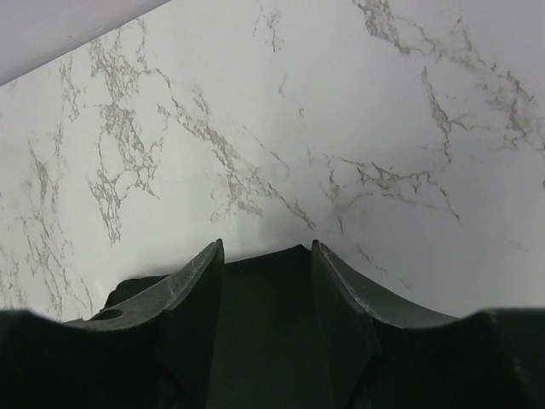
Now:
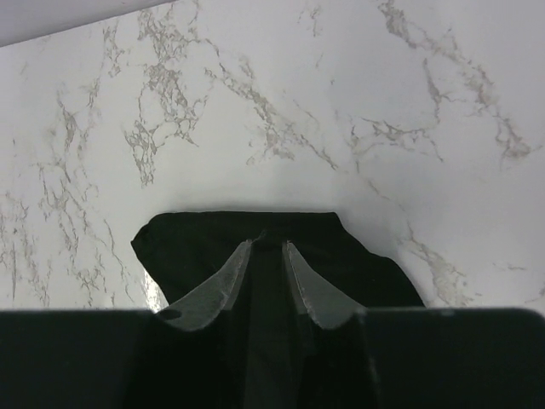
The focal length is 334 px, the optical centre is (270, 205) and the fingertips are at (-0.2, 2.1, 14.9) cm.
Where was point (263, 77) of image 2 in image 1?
[219, 110]
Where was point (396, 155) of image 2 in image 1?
[391, 210]
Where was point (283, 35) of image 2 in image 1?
[237, 54]
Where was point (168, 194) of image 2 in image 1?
[134, 254]
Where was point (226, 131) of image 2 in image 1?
[185, 180]
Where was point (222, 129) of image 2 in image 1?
[181, 177]
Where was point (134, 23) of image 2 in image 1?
[86, 57]
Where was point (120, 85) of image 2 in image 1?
[80, 130]
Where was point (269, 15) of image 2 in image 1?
[220, 30]
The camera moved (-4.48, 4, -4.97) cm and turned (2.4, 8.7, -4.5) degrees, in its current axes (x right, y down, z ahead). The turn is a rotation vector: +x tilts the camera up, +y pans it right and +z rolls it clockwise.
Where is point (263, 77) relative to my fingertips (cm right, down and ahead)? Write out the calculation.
In image 1: (219, 110)
Lens distortion: small
Without the rotation = (219, 110) rotated by (-2.4, -8.7, 4.5) degrees = (174, 116)
Disparity in x = 174 - 263 = -89 px
Pixels from centre = 174 - 270 = -96 px
Depth = (focal length · move right - pixels from centre · move ahead) / disparity = (334 · (-4.48) - (-96) · (-4.97)) / (-89) = (-1496.32 - 477.12) / (-89) = -1973.44 / (-89) = 22.2 cm
Right of the camera = (x - centre x) · depth / focal length = (263 - 270) · 22.2 / 334 = -0.5 cm
Down from the camera = (y - centre y) · depth / focal length = (77 - 205) · 22.2 / 334 = -8.5 cm
Offset = (right, down, depth) - fingertips = (-0.5, -8.5, 22.2) - (-0.2, 2.1, 14.9) = (-0.3, -10.6, 7.3) cm
If I closed now, would that point be between the fingertips? no
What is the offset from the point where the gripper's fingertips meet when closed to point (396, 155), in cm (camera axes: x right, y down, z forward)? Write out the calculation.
In image 1: (391, 210)
Lens distortion: small
Without the rotation = (391, 210) rotated by (-2.4, -8.7, 4.5) degrees = (335, 231)
Disparity in y = 231 - 155 = 76 px
Pixels from centre = 231 - 205 = 26 px
Depth = (focal length · move down - pixels from centre · move ahead) / disparity = (334 · 4 - 26 · (-4.97)) / 76 = (1336 - (-129.22)) / 76 = 1465.22 / 76 = 19.3 cm
Right of the camera = (x - centre x) · depth / focal length = (396 - 270) · 19.3 / 334 = 7.3 cm
Down from the camera = (y - centre y) · depth / focal length = (155 - 205) · 19.3 / 334 = -2.9 cm
Offset = (right, down, depth) - fingertips = (7.3, -2.9, 19.3) - (-0.2, 2.1, 14.9) = (7.5, -5.0, 4.4) cm
If I closed now, would that point be between the fingertips? no
